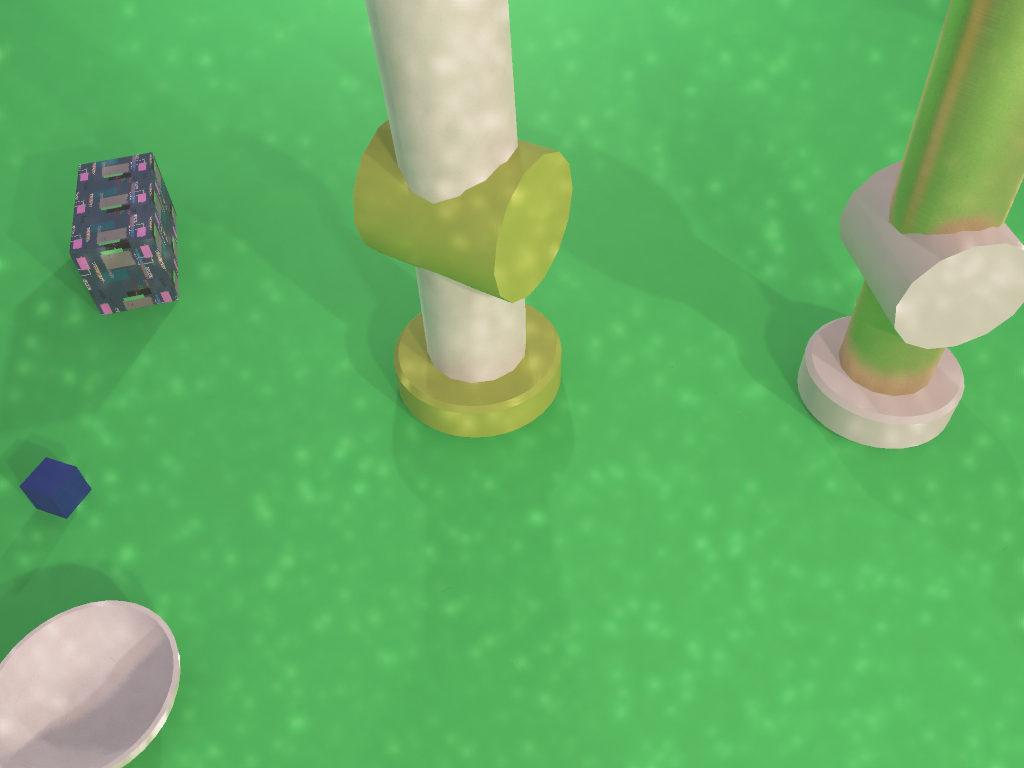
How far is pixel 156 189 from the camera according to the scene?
2.536ft

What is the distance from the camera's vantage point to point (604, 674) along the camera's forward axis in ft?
1.691

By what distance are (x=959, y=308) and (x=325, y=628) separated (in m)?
0.444

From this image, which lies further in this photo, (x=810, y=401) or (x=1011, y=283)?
(x=810, y=401)

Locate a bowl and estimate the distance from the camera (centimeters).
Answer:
(87,688), 51.5 centimeters

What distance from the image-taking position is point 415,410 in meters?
0.646

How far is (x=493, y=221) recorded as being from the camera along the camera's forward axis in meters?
0.501

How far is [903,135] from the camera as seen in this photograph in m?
0.901

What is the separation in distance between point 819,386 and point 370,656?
1.200 ft

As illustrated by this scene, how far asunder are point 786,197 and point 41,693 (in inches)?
28.87

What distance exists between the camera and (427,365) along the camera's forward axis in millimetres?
646

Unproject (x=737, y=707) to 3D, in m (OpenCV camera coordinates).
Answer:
(0.132, 0.189, 0.500)

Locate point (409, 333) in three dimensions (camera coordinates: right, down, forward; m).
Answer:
(-0.080, -0.040, 0.671)

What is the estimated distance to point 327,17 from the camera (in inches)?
44.66

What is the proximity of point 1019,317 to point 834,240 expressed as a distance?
0.165 m

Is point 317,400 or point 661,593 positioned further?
point 317,400

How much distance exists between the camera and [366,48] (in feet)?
3.515
